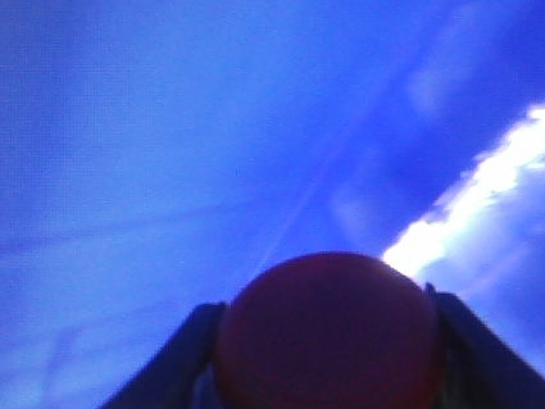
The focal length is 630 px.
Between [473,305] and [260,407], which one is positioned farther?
[473,305]

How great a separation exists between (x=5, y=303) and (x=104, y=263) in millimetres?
29

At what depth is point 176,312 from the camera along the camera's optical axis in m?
0.251

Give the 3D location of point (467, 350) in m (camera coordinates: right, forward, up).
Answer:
(0.028, 0.091, -0.021)

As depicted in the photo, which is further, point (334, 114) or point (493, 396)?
point (334, 114)

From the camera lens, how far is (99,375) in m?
0.268

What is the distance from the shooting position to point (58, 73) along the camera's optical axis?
12.9 centimetres

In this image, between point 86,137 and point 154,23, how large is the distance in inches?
1.37

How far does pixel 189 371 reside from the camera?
0.297ft

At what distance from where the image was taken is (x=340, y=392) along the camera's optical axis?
0.086 meters

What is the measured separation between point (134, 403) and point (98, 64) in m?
0.074

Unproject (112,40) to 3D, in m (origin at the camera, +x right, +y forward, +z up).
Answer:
(-0.032, 0.127, 0.033)

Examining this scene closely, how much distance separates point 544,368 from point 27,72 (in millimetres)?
136

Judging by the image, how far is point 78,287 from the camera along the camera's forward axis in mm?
205

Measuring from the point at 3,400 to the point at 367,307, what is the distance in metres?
0.202

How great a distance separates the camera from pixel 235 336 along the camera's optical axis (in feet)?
0.310

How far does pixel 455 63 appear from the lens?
0.524ft

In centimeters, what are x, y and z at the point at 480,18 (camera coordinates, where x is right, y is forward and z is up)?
(5.2, 15.2, 4.6)

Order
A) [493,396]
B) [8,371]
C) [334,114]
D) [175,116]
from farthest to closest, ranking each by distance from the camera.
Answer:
1. [8,371]
2. [334,114]
3. [175,116]
4. [493,396]

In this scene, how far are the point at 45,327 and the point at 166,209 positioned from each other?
2.56 inches

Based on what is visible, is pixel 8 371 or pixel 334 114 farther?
pixel 8 371

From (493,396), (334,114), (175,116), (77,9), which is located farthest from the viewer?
(334,114)

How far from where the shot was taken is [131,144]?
15.6 cm
